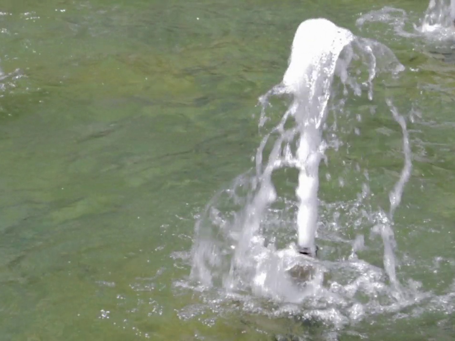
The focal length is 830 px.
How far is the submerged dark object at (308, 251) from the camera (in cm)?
511.3
